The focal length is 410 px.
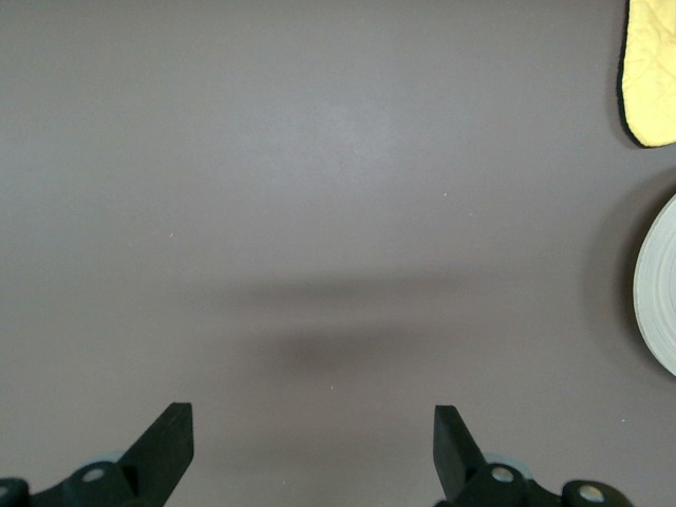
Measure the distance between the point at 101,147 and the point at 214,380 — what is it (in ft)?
1.052

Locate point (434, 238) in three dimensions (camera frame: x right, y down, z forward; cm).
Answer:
(11.4, -2.4, 50.1)

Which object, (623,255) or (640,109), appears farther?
(623,255)

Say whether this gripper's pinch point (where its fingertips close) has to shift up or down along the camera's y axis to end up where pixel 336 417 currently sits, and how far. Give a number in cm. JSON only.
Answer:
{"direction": "down", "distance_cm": 14.7}

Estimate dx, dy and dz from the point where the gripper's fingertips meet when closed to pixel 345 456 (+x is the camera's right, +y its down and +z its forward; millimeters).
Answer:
(16, 202, 378)

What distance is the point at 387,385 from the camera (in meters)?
0.528

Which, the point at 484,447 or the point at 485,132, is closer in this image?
the point at 485,132

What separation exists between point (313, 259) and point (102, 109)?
12.12 inches

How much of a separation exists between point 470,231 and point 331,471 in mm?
364

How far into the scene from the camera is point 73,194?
0.497 m

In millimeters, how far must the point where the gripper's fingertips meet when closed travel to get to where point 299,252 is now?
349

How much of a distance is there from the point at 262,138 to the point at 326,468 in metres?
0.434

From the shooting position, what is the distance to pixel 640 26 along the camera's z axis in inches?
18.05

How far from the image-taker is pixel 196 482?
548mm

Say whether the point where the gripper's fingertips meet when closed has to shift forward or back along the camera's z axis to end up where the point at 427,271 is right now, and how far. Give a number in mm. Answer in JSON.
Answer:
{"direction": "forward", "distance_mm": 342}

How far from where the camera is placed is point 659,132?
18.60 inches

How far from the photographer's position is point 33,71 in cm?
47.8

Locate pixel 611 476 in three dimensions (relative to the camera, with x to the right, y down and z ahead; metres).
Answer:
(0.363, 0.294, 0.546)

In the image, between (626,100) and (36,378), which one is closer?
(626,100)

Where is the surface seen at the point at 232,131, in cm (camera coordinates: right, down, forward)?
(-12.9, -15.1, 48.7)

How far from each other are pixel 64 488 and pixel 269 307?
41.6cm

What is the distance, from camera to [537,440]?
1.770ft

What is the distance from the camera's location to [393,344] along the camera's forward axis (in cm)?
52.0

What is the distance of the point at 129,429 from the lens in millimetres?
538

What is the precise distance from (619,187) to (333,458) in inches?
19.68
